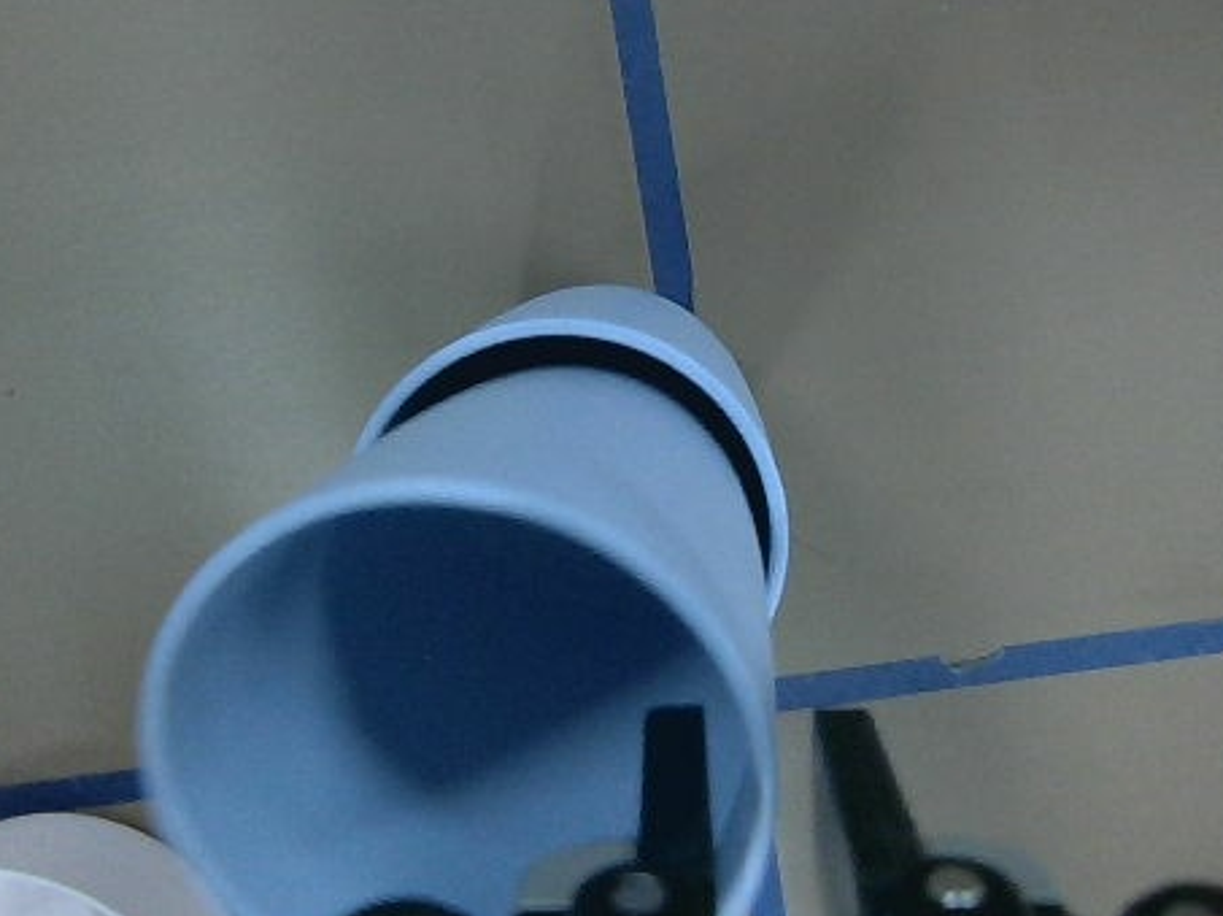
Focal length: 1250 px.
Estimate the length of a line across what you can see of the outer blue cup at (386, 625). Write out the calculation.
Actual size ≈ 7.7 cm
Endpoints: (161, 637), (773, 607)
Size in pixels = √((773 − 161)² + (637 − 607)²) = 613 px
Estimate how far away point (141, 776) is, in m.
0.343
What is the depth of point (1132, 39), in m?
0.297
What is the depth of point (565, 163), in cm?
30.8
